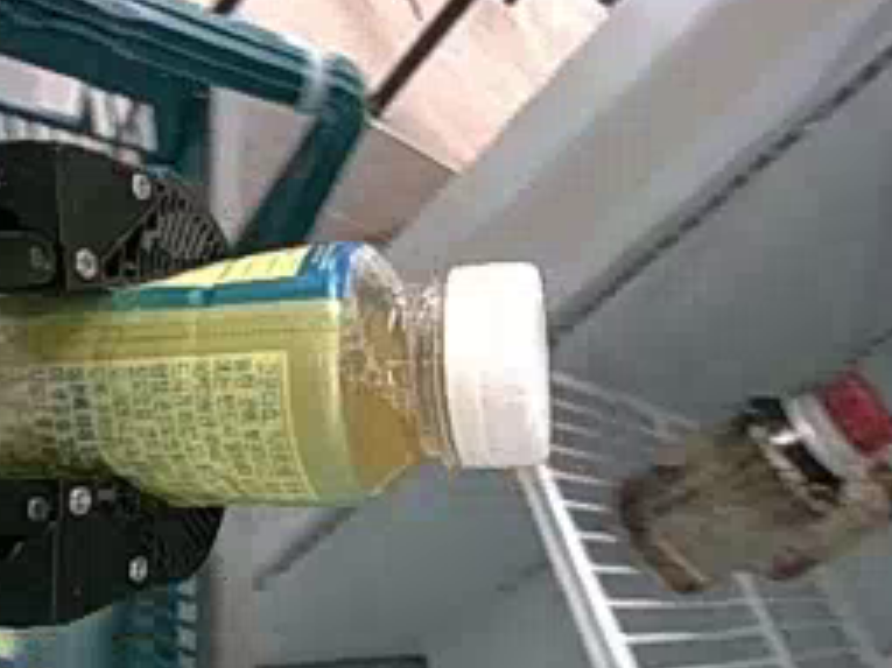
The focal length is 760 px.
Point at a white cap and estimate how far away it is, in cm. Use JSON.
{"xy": [494, 337], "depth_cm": 14.1}
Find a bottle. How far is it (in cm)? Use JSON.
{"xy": [264, 379], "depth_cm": 14.0}
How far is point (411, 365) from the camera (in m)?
0.148
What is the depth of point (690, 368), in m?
0.506
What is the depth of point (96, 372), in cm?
14.5
